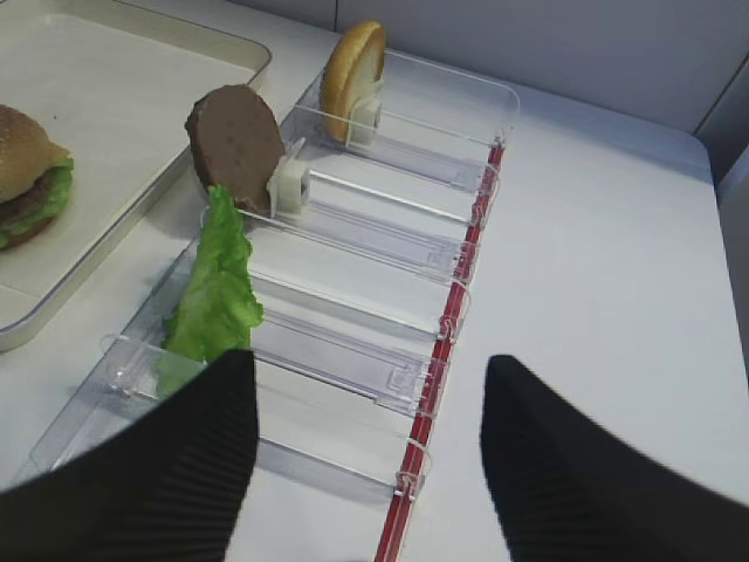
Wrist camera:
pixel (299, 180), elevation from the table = 4.3 cm.
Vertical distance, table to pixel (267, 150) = 4.2 cm.
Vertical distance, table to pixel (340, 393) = 0.0 cm.
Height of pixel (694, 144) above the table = 0.0 cm.
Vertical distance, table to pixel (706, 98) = 4.0 cm.
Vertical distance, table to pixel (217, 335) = 5.6 cm.
